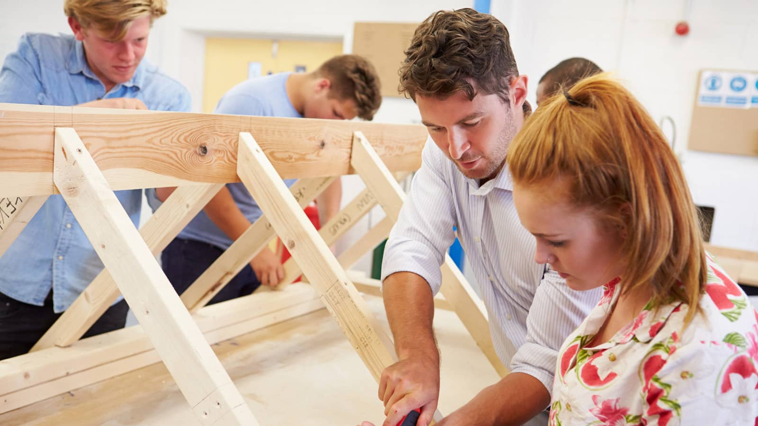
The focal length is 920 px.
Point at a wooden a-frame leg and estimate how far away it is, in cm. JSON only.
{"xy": [314, 259], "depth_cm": 148.3}
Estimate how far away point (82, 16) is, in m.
1.749
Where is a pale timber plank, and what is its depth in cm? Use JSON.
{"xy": [145, 287], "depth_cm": 123.0}
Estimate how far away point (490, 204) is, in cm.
154.0
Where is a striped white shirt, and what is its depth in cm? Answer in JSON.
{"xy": [491, 258], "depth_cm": 156.6}
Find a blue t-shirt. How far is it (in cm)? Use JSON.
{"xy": [244, 104], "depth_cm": 217.3}
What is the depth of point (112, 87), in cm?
190.0
